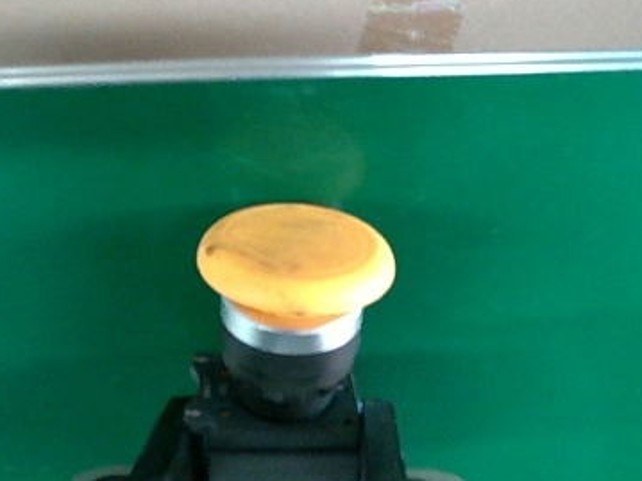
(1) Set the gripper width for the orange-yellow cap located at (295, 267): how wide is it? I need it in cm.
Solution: 3.8 centimetres
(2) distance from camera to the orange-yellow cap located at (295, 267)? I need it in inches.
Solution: 5.2 inches
